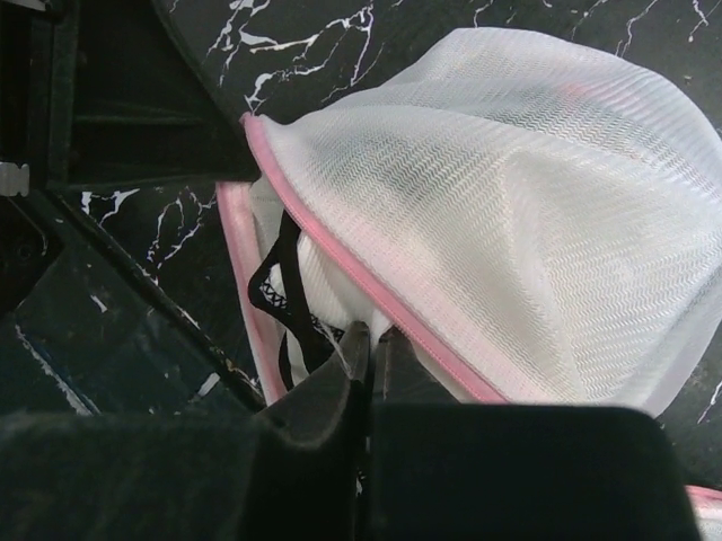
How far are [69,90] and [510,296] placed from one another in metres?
0.135

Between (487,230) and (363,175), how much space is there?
4.1 cm

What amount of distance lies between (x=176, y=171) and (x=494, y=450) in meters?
0.180

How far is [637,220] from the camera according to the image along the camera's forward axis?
144mm

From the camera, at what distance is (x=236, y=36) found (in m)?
0.260

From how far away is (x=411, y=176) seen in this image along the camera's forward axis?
14.6 centimetres

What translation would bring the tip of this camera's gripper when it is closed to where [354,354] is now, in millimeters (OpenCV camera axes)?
(-6, 0, -38)

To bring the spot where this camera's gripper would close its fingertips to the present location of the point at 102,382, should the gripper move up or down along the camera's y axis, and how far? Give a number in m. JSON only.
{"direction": "down", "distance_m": 0.040}

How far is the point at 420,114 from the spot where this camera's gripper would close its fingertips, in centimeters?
6.9

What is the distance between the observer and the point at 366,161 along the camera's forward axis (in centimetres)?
15.0

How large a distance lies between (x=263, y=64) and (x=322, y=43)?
3.2 cm

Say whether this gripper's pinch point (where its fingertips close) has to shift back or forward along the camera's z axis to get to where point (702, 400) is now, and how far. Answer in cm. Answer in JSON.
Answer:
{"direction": "forward", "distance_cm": 4.8}

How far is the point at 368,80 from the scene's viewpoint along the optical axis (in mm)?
242

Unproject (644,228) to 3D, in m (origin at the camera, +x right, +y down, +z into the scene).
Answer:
(0.088, -0.013, 0.145)

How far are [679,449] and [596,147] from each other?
0.470 ft

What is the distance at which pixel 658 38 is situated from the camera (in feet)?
0.691

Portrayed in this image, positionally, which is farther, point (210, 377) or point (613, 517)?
point (210, 377)

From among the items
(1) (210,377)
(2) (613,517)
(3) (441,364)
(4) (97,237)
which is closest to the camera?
(2) (613,517)

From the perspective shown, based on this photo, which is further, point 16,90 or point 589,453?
point 16,90

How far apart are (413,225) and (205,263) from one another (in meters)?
0.146

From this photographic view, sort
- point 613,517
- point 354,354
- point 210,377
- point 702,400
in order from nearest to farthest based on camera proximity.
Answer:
point 613,517 → point 354,354 → point 702,400 → point 210,377

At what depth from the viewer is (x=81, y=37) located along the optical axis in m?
0.147

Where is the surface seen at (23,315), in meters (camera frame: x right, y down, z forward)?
(-0.184, 0.024, 0.281)

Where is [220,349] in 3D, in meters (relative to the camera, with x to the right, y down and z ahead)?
(-0.070, 0.040, 0.253)

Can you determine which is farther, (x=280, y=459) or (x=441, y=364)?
(x=441, y=364)

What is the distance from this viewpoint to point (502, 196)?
13.9 cm

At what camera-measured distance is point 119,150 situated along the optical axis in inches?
6.72
